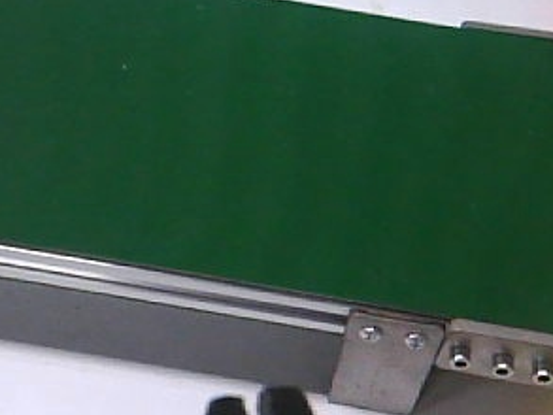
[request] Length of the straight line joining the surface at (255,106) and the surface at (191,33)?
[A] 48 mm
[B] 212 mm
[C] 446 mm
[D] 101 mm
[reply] [A] 48 mm
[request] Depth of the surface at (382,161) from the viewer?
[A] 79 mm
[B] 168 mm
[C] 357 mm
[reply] [C] 357 mm
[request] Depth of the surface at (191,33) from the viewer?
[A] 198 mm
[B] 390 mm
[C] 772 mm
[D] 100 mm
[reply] [B] 390 mm
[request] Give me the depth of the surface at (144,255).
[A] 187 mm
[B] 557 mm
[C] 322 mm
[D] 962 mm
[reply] [C] 322 mm
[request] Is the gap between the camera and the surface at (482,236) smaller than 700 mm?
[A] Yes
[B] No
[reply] [A] Yes
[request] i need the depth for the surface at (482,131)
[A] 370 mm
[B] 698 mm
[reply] [A] 370 mm
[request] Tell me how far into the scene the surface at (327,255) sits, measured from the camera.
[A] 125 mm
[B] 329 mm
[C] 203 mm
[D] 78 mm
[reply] [B] 329 mm
